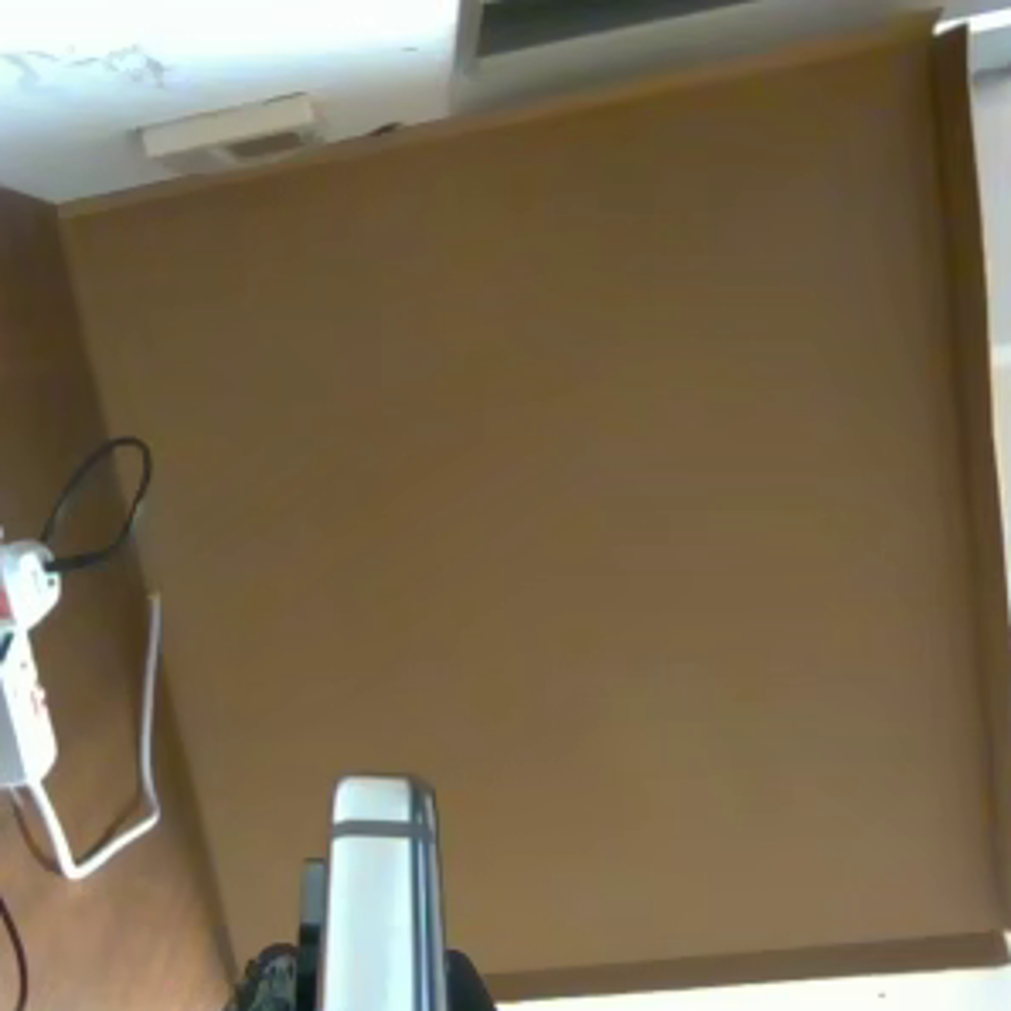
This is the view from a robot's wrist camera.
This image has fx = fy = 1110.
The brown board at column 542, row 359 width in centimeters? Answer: Maybe 76.8 centimetres.
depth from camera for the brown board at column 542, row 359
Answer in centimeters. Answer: About 97.8 centimetres.
